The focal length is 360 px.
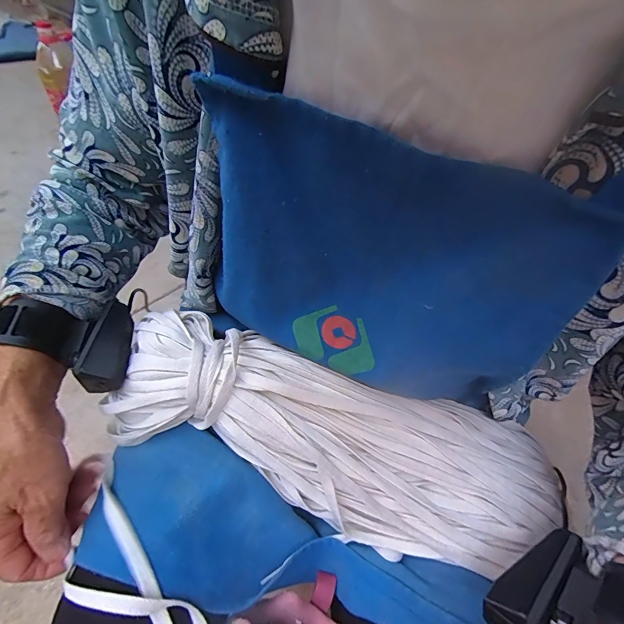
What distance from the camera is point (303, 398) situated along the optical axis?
0.864ft

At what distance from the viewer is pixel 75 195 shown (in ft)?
0.917

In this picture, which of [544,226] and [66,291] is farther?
[66,291]

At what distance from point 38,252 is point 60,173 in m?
0.064

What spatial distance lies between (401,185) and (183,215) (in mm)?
158

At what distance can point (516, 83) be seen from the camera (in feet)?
0.470

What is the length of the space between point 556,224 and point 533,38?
0.074m

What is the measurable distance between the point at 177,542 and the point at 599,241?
29.2 cm

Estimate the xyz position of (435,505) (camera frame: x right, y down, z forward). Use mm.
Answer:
(90, 140, 260)

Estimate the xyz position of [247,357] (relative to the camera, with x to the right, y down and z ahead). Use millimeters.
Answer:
(-51, 36, 283)

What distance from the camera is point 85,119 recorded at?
10.04 inches

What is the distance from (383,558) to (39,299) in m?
0.308

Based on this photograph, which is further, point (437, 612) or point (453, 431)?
point (453, 431)

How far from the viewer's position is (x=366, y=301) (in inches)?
9.39

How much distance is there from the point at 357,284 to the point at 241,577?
0.731 ft

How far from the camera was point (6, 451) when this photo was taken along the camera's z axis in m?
0.224

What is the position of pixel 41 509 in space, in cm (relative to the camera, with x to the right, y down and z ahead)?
(-17.7, 12.8, 23.4)

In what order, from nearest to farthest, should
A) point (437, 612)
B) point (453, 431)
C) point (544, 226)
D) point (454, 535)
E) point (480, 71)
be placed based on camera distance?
1. point (480, 71)
2. point (544, 226)
3. point (437, 612)
4. point (454, 535)
5. point (453, 431)

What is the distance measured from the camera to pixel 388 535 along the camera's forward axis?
0.260 meters

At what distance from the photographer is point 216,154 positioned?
0.215m

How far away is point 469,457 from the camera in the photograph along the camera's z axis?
0.274 metres

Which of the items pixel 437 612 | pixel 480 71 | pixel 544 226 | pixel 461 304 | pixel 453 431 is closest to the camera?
pixel 480 71
